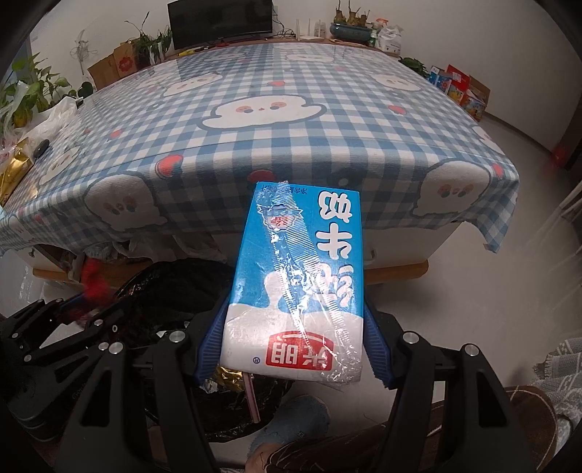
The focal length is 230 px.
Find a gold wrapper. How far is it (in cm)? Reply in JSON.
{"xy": [231, 380], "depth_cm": 37.8}
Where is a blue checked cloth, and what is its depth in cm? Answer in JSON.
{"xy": [168, 150], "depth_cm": 16.6}
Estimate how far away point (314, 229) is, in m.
0.119
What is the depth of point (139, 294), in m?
0.297
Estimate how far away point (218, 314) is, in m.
0.089
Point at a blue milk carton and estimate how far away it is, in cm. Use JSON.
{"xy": [295, 307], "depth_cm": 9.9}
